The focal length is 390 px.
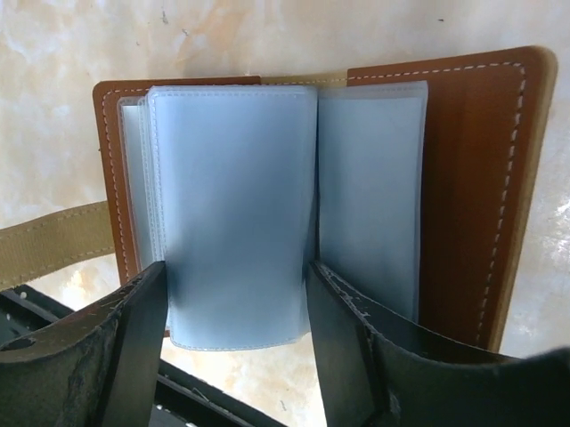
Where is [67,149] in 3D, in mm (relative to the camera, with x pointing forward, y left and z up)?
(199, 119, 35)

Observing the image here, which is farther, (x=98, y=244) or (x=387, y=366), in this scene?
(x=98, y=244)

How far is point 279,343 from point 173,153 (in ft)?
0.275

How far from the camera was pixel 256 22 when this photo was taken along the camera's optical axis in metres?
0.142

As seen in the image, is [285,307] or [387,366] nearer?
[387,366]

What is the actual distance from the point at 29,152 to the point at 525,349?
0.256 metres

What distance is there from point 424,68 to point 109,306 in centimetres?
10.8

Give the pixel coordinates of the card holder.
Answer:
[484,178]

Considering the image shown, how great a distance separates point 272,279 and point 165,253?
41mm

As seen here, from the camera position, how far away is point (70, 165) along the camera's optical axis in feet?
0.660

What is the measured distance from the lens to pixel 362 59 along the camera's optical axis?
132 millimetres

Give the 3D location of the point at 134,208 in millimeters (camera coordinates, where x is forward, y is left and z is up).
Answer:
(137, 56, 2)

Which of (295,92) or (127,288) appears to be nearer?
(127,288)

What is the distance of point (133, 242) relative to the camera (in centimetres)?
14.1

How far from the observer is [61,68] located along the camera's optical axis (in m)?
0.184

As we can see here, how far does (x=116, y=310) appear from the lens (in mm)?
90

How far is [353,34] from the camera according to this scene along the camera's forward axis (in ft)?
0.430

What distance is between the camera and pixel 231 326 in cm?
14.6
